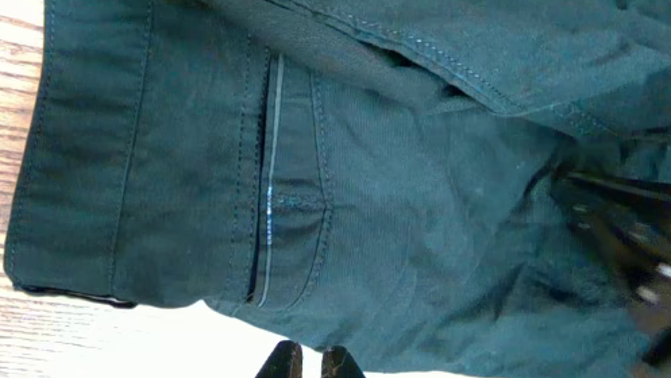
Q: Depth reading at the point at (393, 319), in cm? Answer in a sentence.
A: Looking through the camera, the point at (393, 319) is about 24.0 centimetres away.
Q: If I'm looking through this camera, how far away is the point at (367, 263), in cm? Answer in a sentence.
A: From where the picture was taken, the point at (367, 263) is about 22.5 centimetres away.
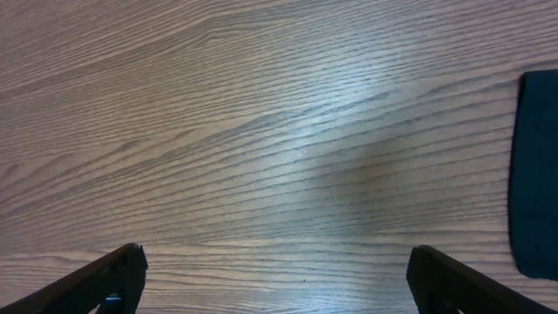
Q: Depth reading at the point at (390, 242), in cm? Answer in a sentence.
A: Looking through the camera, the point at (390, 242) is about 25.1 centimetres away.
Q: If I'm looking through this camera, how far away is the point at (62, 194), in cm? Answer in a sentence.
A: From where the picture was taken, the point at (62, 194) is about 34.6 centimetres away.
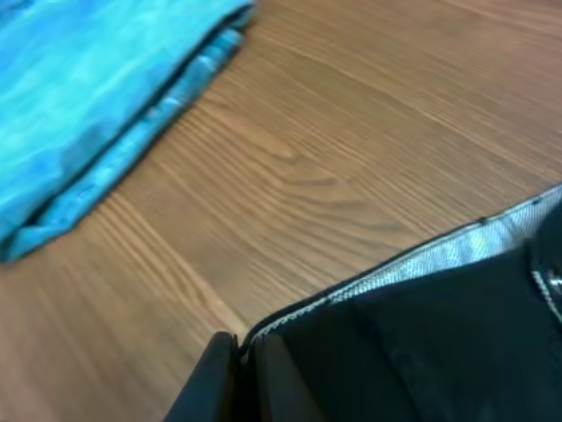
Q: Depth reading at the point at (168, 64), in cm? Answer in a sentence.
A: Looking through the camera, the point at (168, 64) is about 36.0 centimetres away.
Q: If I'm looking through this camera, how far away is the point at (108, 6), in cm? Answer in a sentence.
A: From where the picture was taken, the point at (108, 6) is about 40.8 centimetres away.
